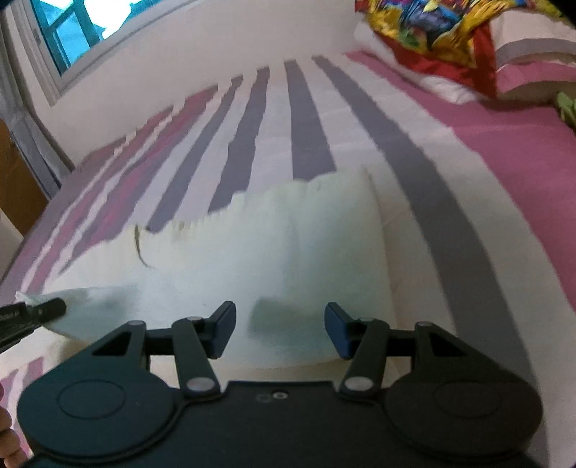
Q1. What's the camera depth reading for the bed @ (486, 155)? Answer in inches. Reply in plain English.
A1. The bed @ (486, 155) is at a depth of 9.0 inches.

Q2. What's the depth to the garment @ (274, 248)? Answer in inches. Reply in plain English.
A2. The picture puts the garment @ (274, 248) at a depth of 8.9 inches.

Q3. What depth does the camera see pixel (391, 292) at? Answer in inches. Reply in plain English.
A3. Pixel (391, 292) sits 6.6 inches from the camera.

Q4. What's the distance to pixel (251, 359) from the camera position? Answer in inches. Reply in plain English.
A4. The distance from the camera to pixel (251, 359) is 6.6 inches.

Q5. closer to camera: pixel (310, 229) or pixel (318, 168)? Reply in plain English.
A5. Between pixel (310, 229) and pixel (318, 168), the one that comes first in depth is pixel (310, 229).

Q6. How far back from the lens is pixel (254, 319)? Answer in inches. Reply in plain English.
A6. In camera coordinates, pixel (254, 319) has a depth of 7.3 inches.

